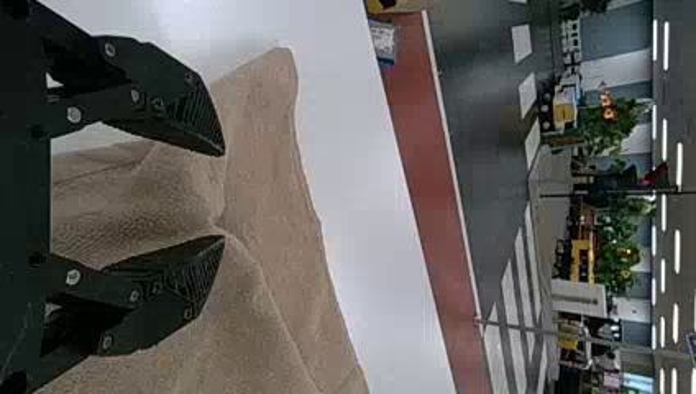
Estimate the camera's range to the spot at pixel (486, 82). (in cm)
414.1 cm

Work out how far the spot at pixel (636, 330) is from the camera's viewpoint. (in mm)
9507 mm

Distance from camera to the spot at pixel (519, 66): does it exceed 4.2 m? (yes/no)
Yes

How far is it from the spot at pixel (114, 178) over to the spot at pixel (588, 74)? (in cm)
1431.6 cm

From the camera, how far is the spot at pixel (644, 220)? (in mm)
9694 mm

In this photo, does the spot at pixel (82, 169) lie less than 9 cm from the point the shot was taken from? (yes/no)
No

